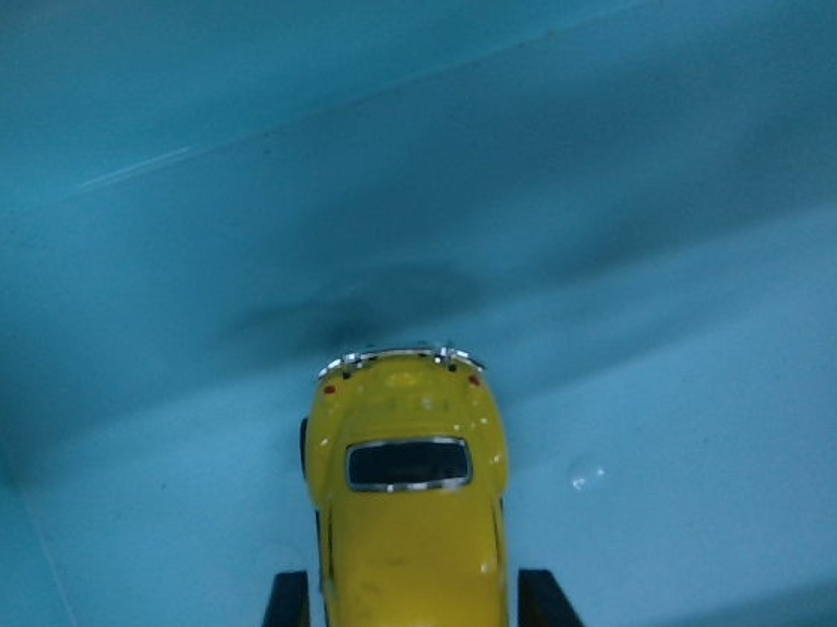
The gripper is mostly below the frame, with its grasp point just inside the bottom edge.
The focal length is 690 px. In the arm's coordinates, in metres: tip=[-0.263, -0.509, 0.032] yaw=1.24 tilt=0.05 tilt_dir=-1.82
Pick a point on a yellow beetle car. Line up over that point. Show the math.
Yellow beetle car: pixel (411, 524)
Spot straight below the gripper: (413, 614)
Offset right in the picture ≈ -0.001 m
Offset up in the picture ≈ 0.029 m
Picture right, in the arm's axes = (cos(yaw), sin(yaw)) = (cos(1.24), sin(1.24)) = (0.325, 0.946)
Picture up, in the arm's axes = (-sin(yaw), cos(yaw)) = (-0.946, 0.325)
Move = offset right · picture right + offset up · picture up = -0.001 · (0.325, 0.946) + 0.029 · (-0.946, 0.325) = (-0.028, 0.008) m
New position = tip + move = (-0.263, -0.509) + (-0.028, 0.008) = (-0.291, -0.501) m
Length of the move = √((-0.028)² + 0.008²) = 0.029 m
Lined up before moving (within 0.02 m)? 0.029 ≥ 0.02, so no
